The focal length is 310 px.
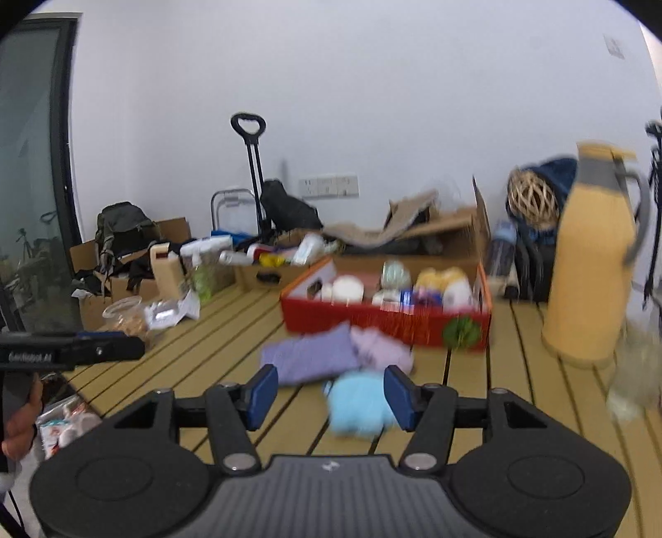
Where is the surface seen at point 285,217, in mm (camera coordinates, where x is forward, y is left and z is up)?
(1063, 169, 290)

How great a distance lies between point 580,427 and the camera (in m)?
0.244

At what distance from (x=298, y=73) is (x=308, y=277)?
1.021 meters

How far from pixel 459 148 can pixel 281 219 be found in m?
0.700

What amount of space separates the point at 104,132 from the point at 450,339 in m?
2.242

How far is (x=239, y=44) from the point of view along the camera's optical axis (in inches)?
41.21

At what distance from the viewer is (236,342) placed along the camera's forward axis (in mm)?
516

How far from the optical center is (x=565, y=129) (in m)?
0.748

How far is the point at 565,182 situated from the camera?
0.702m

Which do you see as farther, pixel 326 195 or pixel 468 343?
pixel 326 195

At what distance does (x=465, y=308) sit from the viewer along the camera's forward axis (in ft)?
1.593

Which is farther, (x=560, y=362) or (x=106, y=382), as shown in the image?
(x=106, y=382)

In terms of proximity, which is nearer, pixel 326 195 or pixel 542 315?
pixel 542 315

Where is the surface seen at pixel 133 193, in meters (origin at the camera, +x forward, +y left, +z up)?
(1.626, 1.301, 0.687)

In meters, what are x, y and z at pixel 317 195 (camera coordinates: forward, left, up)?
(1.247, 0.064, 0.432)

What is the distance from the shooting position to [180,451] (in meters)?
0.053

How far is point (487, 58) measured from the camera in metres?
0.762

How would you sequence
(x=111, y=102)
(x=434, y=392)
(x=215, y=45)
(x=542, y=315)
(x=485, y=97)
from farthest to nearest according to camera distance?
(x=111, y=102), (x=215, y=45), (x=485, y=97), (x=542, y=315), (x=434, y=392)

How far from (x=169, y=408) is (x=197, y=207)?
1659mm

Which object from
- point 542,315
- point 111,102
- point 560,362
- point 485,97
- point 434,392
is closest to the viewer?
point 434,392

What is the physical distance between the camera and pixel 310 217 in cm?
107.7

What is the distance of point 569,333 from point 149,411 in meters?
0.485

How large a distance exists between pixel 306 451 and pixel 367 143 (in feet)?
3.632
